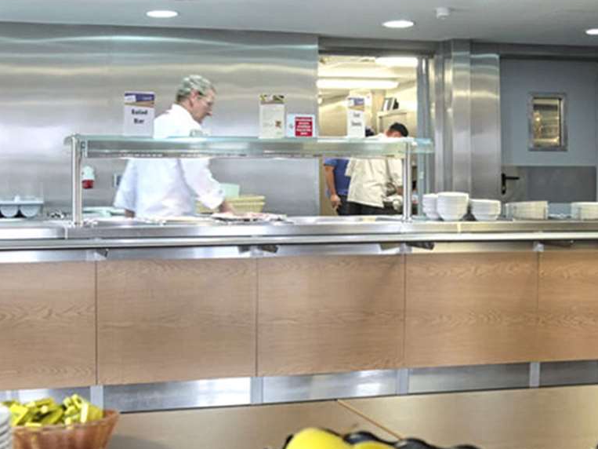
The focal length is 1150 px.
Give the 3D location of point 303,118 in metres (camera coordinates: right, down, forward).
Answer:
(0.02, -0.51, 5.55)

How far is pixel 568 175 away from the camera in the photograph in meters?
10.0

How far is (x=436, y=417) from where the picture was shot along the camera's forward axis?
1.82m

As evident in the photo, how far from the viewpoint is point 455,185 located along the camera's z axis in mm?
9498

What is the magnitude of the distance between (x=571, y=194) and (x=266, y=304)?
5.66 m

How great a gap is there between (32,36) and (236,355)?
165 inches

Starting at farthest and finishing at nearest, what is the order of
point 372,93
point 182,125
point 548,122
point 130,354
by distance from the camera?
point 372,93, point 548,122, point 182,125, point 130,354

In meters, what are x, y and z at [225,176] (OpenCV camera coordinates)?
(-0.56, -0.37, 8.84)

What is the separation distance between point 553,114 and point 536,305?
4747 mm

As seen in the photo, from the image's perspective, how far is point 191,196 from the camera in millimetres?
6118

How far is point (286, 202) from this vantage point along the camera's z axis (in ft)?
29.7

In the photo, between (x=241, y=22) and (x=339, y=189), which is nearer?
(x=241, y=22)

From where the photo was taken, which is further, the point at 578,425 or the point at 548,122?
the point at 548,122

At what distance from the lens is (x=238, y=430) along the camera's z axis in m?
1.72

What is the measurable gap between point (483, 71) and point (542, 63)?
66 cm

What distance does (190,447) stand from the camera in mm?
1621

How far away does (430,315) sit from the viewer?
5.29m

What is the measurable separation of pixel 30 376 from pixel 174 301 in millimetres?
661

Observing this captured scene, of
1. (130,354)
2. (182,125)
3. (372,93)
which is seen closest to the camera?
(130,354)

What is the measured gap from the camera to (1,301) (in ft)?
15.0

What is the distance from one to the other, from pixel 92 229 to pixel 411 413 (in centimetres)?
303

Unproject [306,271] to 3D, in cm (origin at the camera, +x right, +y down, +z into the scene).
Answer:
(3, 21, 505)
